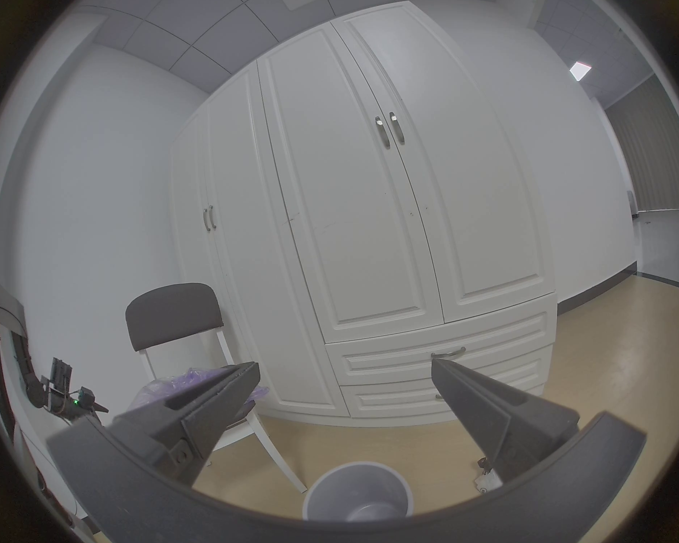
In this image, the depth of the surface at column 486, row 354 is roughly 467 mm.
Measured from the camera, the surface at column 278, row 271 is 648 mm away.
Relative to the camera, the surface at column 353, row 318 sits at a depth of 591 mm.
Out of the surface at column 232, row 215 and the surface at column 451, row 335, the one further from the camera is the surface at column 232, row 215.
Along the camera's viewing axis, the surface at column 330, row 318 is 614 mm out.
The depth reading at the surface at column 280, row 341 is 697 mm.
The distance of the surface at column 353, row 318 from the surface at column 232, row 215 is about 621 mm.
